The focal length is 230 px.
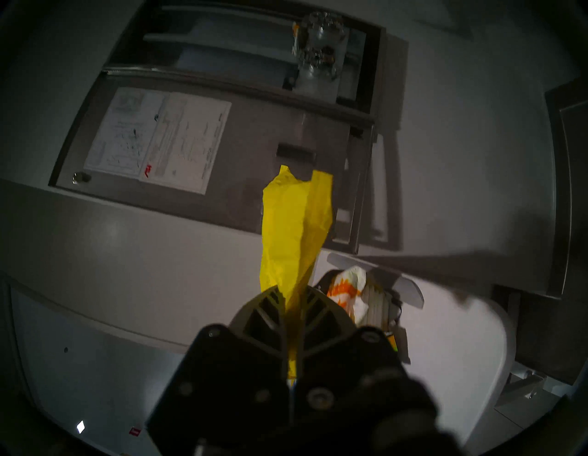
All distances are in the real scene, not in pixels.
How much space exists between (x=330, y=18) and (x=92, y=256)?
1047mm

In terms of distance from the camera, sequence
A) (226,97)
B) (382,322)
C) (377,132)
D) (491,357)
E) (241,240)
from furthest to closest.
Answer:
1. (241,240)
2. (377,132)
3. (226,97)
4. (382,322)
5. (491,357)

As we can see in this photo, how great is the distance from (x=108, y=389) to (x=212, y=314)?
2.54 metres

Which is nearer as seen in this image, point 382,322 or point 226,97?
point 382,322

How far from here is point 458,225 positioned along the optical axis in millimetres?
554

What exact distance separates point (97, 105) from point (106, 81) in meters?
0.07

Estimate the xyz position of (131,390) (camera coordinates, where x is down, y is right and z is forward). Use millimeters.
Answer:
(1694, -1708, 1910)

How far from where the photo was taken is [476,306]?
0.18 metres

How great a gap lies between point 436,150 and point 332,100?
0.31m

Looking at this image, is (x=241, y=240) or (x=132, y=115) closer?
(x=132, y=115)

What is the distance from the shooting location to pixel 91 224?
0.70 m

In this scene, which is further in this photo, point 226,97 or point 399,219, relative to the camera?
point 399,219

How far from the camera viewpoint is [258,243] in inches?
30.43

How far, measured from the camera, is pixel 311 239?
118mm

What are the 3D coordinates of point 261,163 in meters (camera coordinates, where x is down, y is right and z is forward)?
(-0.132, -0.065, 0.444)

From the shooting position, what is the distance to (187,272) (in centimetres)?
74.1

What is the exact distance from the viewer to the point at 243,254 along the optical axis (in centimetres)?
76.6

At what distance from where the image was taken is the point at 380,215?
0.53 m

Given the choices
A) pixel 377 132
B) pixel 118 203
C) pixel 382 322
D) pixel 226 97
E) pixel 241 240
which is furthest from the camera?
pixel 241 240

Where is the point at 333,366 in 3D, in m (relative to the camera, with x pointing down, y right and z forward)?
(0.042, 0.012, 0.065)

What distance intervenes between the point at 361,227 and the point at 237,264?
444 mm

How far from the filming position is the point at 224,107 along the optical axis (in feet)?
1.47

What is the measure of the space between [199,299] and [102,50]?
835 millimetres
